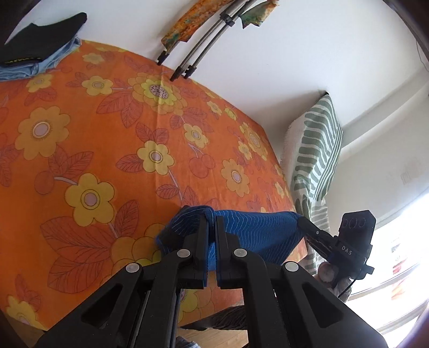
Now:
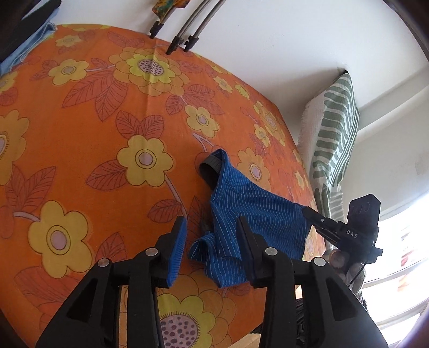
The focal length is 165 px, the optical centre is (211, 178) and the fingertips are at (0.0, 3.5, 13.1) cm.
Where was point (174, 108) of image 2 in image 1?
[175, 125]
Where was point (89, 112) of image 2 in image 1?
[117, 120]
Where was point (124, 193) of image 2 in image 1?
[141, 176]
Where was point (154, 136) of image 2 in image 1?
[161, 142]
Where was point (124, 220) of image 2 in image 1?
[140, 192]
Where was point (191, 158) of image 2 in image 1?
[186, 160]
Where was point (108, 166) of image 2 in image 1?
[131, 157]
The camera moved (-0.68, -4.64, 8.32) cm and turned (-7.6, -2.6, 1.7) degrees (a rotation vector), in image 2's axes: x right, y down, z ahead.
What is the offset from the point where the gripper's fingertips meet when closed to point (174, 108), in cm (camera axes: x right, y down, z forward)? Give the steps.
Same point in image 1: (175, 125)
Lens distortion: small
Without the rotation = (175, 125) rotated by (7.6, 2.6, -1.7) degrees = (179, 101)
Shift in y = 101 - 108 = -7 px, too small to triangulate
Depth by eye: about 24.1 cm
Right of the camera: about -5.9 cm
Down from the camera: about -11.0 cm
Offset = (right, down, depth) - fingertips = (-5.9, -11.0, 24.1) - (0.0, 3.5, 13.1) = (-5.9, -14.5, 11.0) cm
Between the fingers? no
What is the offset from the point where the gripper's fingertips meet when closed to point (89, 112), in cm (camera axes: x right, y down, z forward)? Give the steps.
Same point in image 1: (117, 120)
Lens distortion: too large to triangulate
Depth by eye: about 14.9 cm
Right of the camera: about -15.0 cm
Down from the camera: about -8.1 cm
Offset = (right, down, depth) - fingertips = (-15.0, -8.1, 14.9) - (0.0, 3.5, 13.1) = (-15.0, -11.6, 1.8) cm
Between the fingers? no
